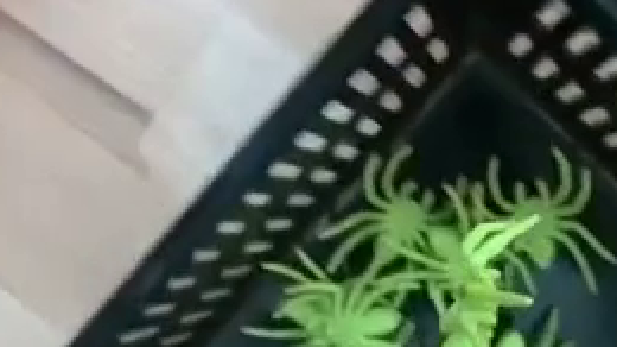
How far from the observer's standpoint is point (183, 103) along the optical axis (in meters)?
0.183

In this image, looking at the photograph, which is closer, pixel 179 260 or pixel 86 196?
pixel 179 260

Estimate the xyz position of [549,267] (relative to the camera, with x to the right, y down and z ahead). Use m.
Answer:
(0.054, 0.021, 0.166)

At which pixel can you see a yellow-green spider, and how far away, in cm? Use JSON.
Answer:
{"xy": [463, 338], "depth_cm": 16.5}

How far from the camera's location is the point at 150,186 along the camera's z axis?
0.608 ft

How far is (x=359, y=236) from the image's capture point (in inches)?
6.72

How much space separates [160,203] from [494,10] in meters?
0.088

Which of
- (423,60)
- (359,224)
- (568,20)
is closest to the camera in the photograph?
(568,20)

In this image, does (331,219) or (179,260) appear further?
(331,219)

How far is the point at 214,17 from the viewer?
0.180 meters

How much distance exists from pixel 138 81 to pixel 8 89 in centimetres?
3.1

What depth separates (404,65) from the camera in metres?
0.144

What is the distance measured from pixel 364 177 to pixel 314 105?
49 mm

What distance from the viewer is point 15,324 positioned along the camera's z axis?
0.635 feet

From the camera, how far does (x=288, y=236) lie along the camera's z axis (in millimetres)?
168

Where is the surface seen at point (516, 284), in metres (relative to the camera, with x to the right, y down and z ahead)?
(0.046, 0.024, 0.167)

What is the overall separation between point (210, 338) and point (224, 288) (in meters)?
0.021

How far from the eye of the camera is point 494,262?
166mm
